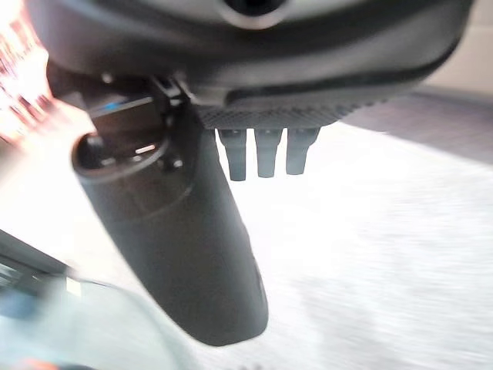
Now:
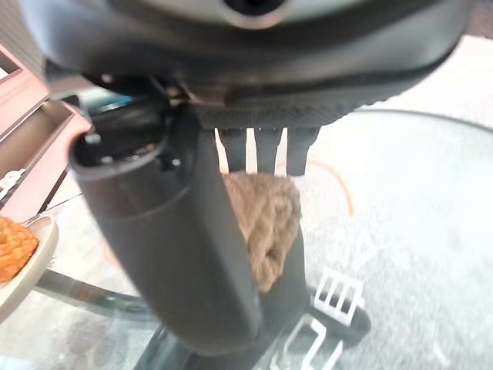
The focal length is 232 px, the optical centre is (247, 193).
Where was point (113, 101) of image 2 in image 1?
moved
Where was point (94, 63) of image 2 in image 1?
on the gripper
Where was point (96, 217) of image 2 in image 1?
on the gripper
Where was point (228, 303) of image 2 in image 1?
moved
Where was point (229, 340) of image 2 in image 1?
moved
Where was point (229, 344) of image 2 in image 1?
moved
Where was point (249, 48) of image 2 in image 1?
on the gripper
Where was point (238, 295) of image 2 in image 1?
moved
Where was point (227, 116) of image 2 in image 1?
on the gripper
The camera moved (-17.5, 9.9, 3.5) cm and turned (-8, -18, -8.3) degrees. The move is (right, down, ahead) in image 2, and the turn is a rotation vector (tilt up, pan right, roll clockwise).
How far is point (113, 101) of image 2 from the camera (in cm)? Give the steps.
Match in image 1: it moved, so can't triangulate
Depth by eye ≈ 5.4 cm
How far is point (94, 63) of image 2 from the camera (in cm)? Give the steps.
Match in image 1: it moves with the camera, so can't triangulate
Depth by eye ≈ 4.7 cm
